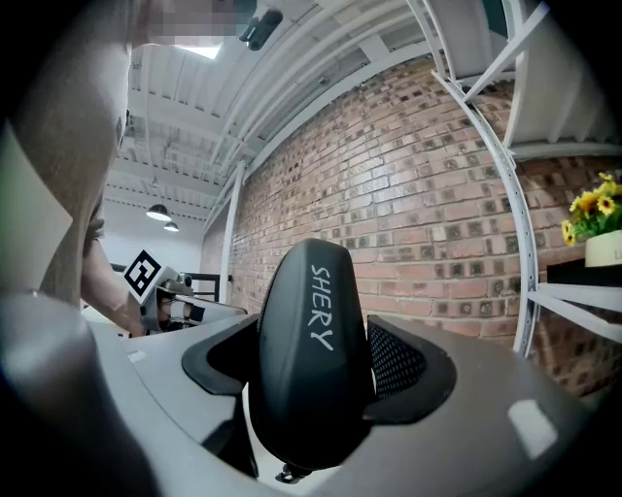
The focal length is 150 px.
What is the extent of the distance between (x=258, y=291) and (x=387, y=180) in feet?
3.978

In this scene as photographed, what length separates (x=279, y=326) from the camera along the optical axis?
6.3cm

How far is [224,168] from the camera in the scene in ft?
6.416

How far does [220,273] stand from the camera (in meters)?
2.314

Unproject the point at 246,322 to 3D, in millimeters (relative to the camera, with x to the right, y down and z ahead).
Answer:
(-36, 43, 71)

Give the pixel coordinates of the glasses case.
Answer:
[309,319]

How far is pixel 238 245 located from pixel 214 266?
63.44 inches

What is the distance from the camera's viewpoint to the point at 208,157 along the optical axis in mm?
2030

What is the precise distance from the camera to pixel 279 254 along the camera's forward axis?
102.1cm

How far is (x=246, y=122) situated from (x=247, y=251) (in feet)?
4.641

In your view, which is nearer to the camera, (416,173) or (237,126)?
(416,173)

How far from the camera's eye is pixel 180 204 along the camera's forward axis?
11.293ft

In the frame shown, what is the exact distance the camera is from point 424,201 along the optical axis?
0.435m

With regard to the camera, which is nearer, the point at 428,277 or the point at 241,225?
the point at 428,277

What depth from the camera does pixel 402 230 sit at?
0.482m

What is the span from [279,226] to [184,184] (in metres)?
3.233

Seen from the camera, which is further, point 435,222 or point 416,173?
point 416,173

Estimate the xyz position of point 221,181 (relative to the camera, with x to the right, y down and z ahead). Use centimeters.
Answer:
(-215.2, -150.7, 295.2)
